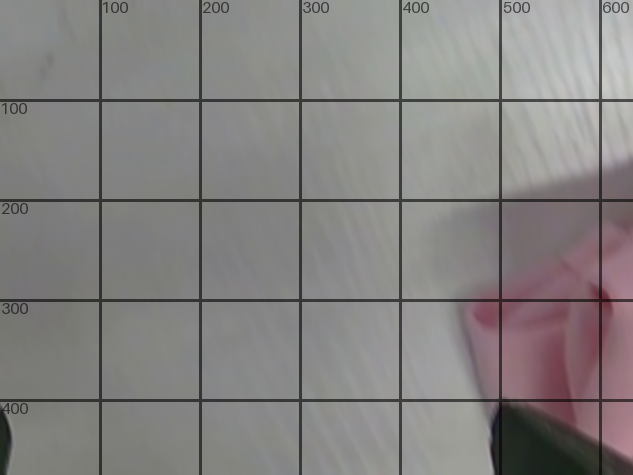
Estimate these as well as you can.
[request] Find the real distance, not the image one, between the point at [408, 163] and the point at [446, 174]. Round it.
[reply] Roughly 1 cm in a straight line.
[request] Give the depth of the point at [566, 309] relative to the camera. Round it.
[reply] It's 20 cm away.
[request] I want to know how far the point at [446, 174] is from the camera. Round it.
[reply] It's 20 cm away.
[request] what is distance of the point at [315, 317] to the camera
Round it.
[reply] Roughly 21 cm from the viewpoint.
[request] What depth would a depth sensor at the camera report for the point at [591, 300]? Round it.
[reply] 16 cm from the camera.
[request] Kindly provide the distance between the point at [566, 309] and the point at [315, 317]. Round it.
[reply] About 6 cm, straight-line.
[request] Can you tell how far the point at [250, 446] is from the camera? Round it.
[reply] Around 22 cm.
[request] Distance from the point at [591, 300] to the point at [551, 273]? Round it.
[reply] Close to 5 cm.
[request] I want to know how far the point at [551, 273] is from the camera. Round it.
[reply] The depth is 21 cm.
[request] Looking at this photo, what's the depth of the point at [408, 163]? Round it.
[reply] 20 cm or so.
